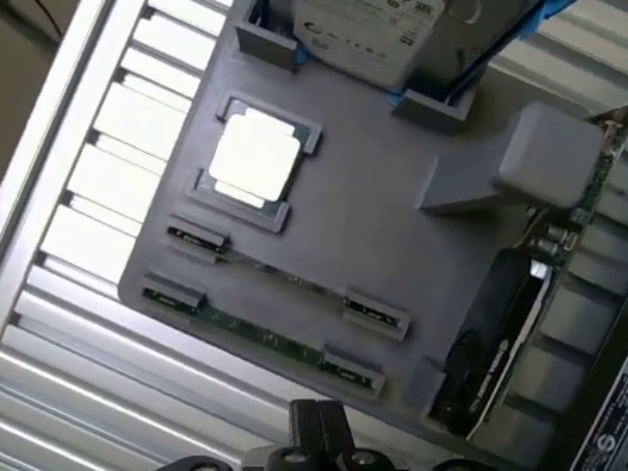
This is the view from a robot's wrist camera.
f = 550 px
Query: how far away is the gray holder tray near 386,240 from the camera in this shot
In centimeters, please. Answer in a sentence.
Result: The gray holder tray near 386,240 has a depth from the camera of 32 cm.
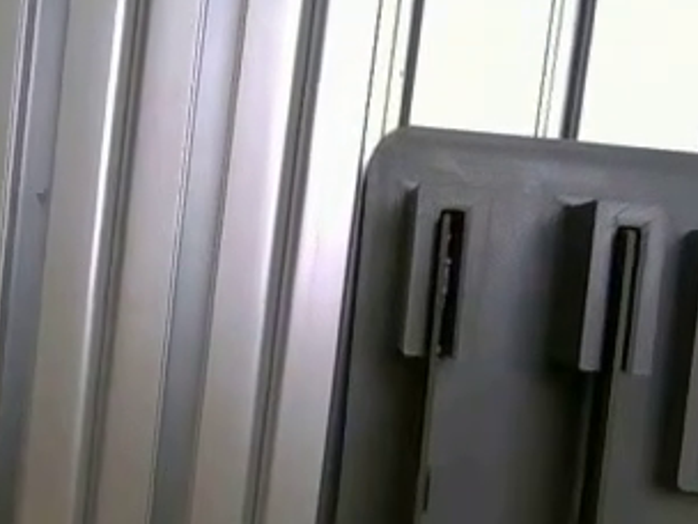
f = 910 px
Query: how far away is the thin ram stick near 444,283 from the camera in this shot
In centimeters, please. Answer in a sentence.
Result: The thin ram stick near 444,283 has a depth from the camera of 18 cm.
